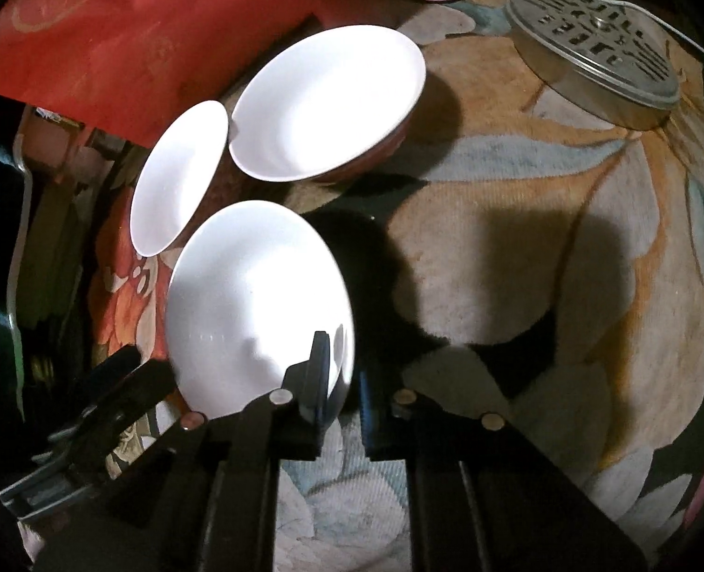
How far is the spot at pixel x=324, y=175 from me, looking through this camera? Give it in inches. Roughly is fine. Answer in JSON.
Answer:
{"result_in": 4}
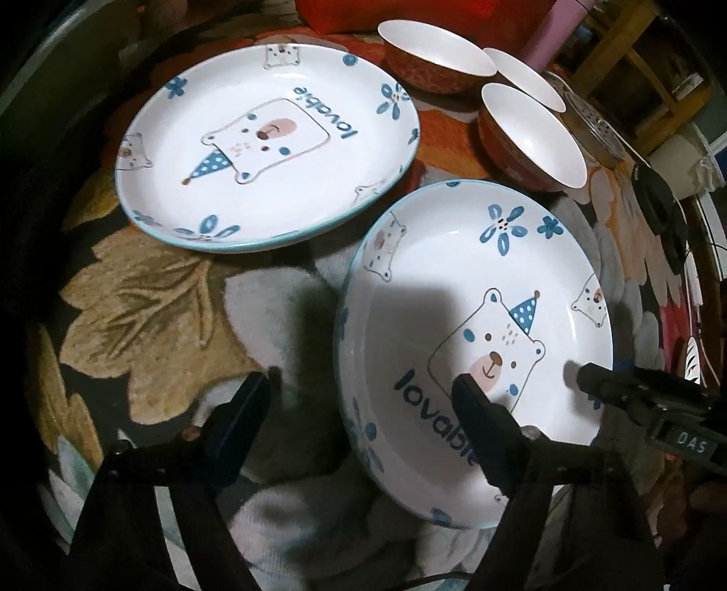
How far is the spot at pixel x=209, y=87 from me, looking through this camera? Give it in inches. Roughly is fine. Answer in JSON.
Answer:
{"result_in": 5}
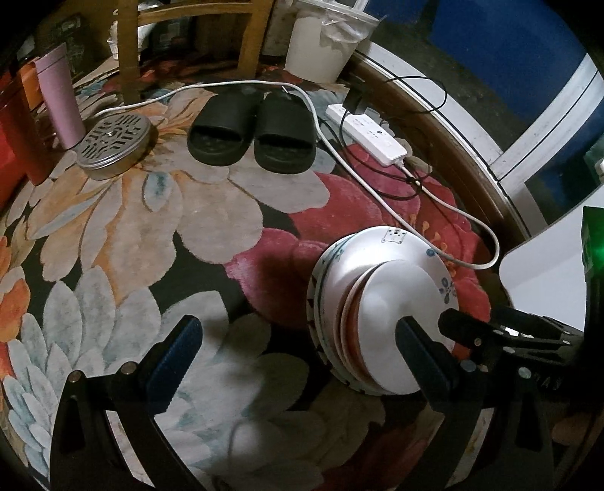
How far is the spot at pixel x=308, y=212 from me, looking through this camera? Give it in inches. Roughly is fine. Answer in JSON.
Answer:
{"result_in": 12}
